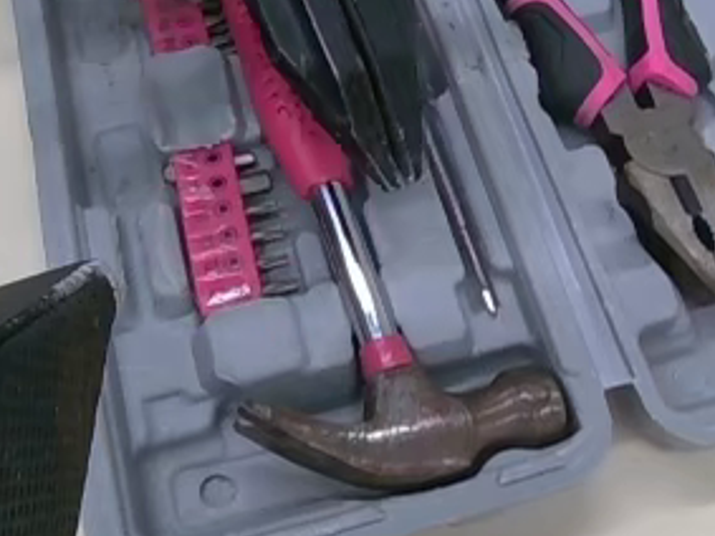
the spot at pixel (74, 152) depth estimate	26.2 centimetres
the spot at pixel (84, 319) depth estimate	9.4 centimetres
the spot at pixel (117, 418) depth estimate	22.9 centimetres
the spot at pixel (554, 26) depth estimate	26.6 centimetres
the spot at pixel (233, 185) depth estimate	25.3 centimetres
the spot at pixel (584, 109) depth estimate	25.9 centimetres
